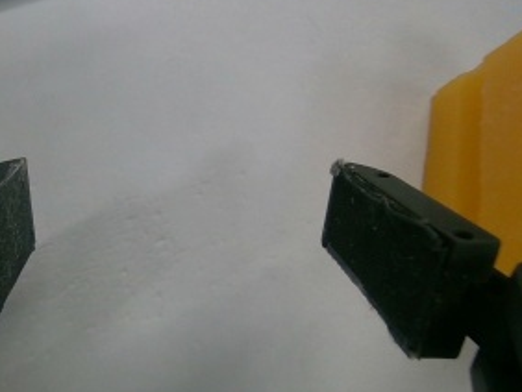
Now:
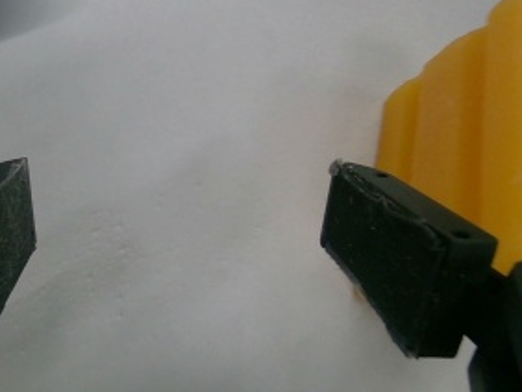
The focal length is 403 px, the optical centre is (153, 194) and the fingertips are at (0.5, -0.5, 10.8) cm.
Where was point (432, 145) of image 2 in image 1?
[507, 139]
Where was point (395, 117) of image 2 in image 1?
[449, 112]
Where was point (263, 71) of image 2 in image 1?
[305, 57]
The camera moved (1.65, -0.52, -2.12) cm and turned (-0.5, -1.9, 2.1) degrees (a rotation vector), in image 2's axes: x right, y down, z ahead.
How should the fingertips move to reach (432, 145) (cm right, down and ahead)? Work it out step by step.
Match in image 1: (507, 139)
Lens distortion: small
With the camera's turn undone = (507, 139) rotated by (0.5, 1.9, -2.1) degrees = (529, 120)
Parallax in x = 529 - 432 = 97 px
Pixels from centre = 529 - 153 = 376 px
Depth = (focal length * move right - pixels from centre * move ahead) / parallax = (403 * 1.65 - 376 * (-2.12)) / 97 = (664.95 - (-797.12)) / 97 = 1462.07 / 97 = 15.1 cm
Right of the camera: about 10.6 cm
Down from the camera: about -1.9 cm
From the fingertips = (right, down, depth) - fingertips = (10.6, -1.9, 15.1) - (0.5, -0.5, 10.8) = (10.1, -1.4, 4.3) cm
Is that point where the fingertips would close? no
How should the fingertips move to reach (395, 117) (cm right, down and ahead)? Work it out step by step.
Match in image 1: (449, 112)
Lens distortion: small
With the camera's turn undone = (449, 112) rotated by (0.5, 1.9, -2.1) degrees = (467, 95)
Parallax in x = 467 - 395 = 72 px
Pixels from centre = 467 - 153 = 314 px
Depth = (focal length * move right - pixels from centre * move ahead) / parallax = (403 * 1.65 - 314 * (-2.12)) / 72 = (664.95 - (-665.68)) / 72 = 1330.63 / 72 = 18.5 cm
Right of the camera = (x - centre x) * depth / focal length = (395 - 153) * 18.5 / 403 = 11.1 cm
Down from the camera = (y - centre y) * depth / focal length = (117 - 194) * 18.5 / 403 = -3.5 cm
From the fingertips = (right, down, depth) - fingertips = (11.1, -3.5, 18.5) - (0.5, -0.5, 10.8) = (10.6, -3.0, 7.7) cm
Is that point where the fingertips would close? no
